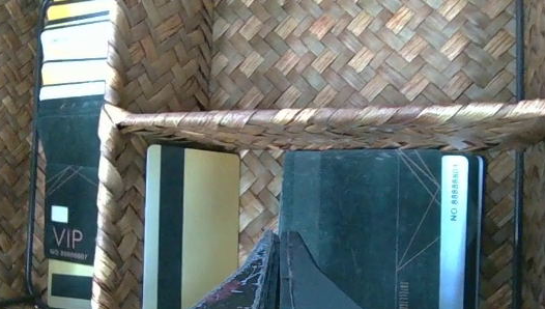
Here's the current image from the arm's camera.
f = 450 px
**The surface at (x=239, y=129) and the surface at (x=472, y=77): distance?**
About 11.2 cm apart.

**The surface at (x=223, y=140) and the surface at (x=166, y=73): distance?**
About 4.0 cm apart.

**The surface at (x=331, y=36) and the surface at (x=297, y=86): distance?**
About 2.9 cm apart.

